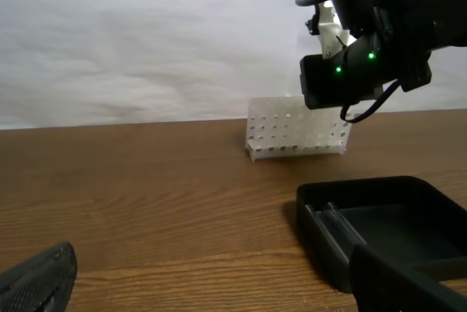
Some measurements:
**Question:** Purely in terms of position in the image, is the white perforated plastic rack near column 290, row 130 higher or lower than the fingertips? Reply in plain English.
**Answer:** In the image, the white perforated plastic rack near column 290, row 130 appears higher than the fingertips.

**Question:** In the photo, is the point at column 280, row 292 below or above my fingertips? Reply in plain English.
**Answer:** In the photo, the point at column 280, row 292 is below the fingertips.

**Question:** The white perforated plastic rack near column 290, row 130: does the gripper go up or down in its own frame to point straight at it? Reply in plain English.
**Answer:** In the gripper frame, the vertical direction toward the white perforated plastic rack near column 290, row 130 is down.

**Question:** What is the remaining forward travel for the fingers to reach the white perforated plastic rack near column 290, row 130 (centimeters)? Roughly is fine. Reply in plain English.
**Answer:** In the pointing direction, the distance still to close between the jaws and the white perforated plastic rack near column 290, row 130 is 37 cm.

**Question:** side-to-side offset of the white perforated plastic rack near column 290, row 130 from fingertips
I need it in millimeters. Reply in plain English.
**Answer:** Seen from the wrist camera, the white perforated plastic rack near column 290, row 130 is offset from the fingertips by 123 mm to the right.

